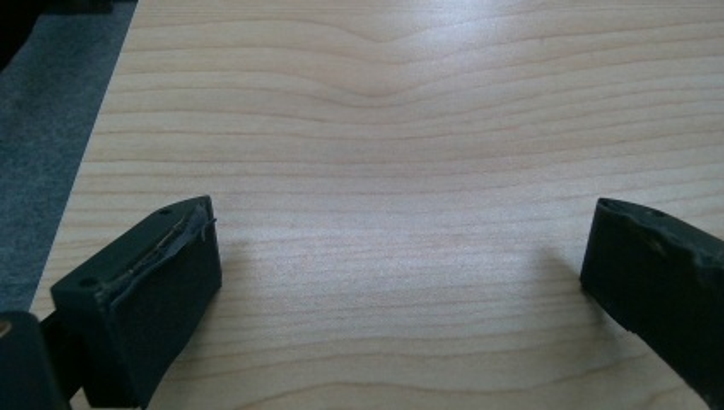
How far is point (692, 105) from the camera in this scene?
0.412ft

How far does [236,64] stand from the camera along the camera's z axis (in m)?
0.137

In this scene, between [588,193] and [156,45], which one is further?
[156,45]

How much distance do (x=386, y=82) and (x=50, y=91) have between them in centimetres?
93.3

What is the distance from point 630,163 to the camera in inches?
4.62

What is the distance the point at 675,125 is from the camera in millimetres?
123

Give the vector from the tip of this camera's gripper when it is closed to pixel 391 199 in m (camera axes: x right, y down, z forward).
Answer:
(0.000, -0.009, 0.001)

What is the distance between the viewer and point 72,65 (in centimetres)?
79.1

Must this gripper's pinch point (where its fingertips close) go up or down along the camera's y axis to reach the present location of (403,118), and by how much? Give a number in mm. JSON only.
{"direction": "up", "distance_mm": 37}

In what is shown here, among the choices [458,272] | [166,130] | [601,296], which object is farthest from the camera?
[166,130]

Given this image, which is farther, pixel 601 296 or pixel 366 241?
pixel 366 241

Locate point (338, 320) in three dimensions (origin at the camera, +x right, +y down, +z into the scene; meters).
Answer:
(-0.006, 0.031, 0.100)

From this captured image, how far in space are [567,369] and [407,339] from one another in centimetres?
4.2

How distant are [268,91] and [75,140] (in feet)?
2.619

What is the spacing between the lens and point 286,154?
12.2 cm

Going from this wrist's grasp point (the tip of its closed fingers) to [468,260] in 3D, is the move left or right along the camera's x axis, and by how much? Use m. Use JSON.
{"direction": "right", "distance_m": 0.021}

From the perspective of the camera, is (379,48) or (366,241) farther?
(379,48)

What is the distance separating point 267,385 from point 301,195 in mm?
54

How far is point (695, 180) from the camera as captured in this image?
4.50 inches

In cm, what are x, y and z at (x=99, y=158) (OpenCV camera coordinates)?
(-8.7, -1.6, 12.2)

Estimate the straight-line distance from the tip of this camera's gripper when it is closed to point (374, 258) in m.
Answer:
0.012

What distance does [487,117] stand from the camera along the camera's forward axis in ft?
0.412

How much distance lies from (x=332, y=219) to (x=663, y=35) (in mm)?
142

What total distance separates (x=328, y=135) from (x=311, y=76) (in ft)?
0.088

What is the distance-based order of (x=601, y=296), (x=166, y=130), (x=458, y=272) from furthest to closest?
(x=166, y=130), (x=458, y=272), (x=601, y=296)

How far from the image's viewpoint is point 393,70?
0.440 ft

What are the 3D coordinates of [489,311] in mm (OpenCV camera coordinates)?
(34, 29, 100)
